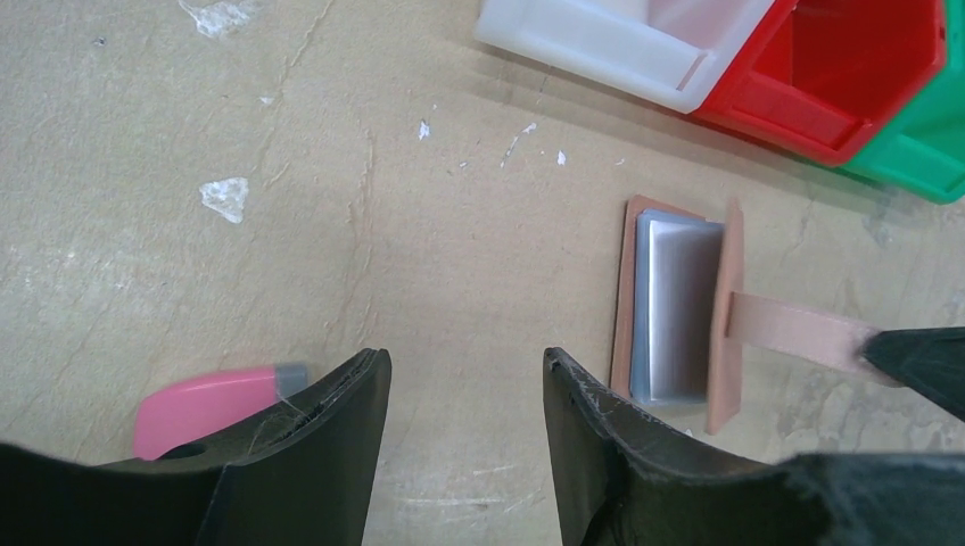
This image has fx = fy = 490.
The horizontal offset in the image from the tool tip to the green plastic bin at (913, 158) is 27.0 cm right.
With the gripper as reference, the red plastic bin at (839, 57) sits to the right.
The forward distance from the fingertips along the tool axis to the red plastic bin at (839, 57) is 21.8 cm.
Along where the gripper points, the separation between its tips and the green plastic bin at (913, 158) is 17.4 cm.
